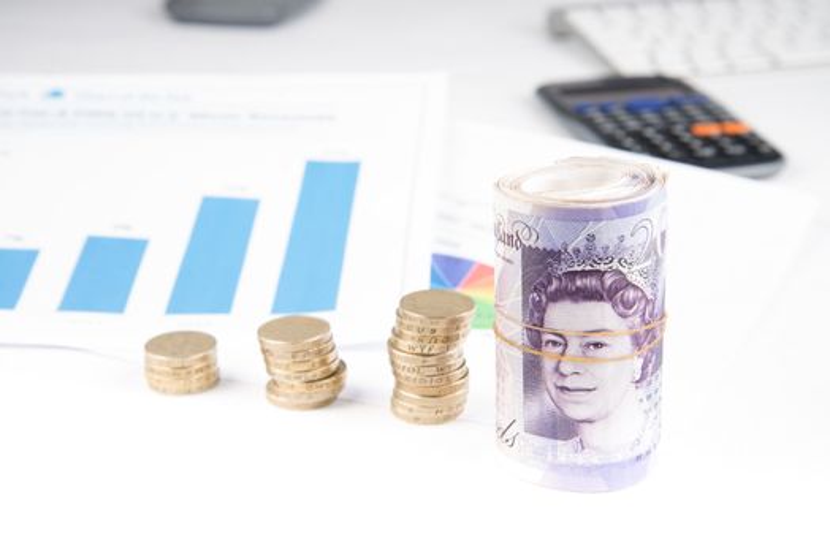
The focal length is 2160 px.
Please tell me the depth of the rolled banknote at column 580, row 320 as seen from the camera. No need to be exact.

23 inches.

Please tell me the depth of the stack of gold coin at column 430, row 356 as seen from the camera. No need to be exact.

25 inches.

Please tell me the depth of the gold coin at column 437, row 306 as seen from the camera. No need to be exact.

25 inches.

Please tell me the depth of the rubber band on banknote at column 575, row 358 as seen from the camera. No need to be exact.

23 inches.

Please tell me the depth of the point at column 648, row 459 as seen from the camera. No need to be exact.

24 inches.

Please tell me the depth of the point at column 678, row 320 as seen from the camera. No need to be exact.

27 inches.

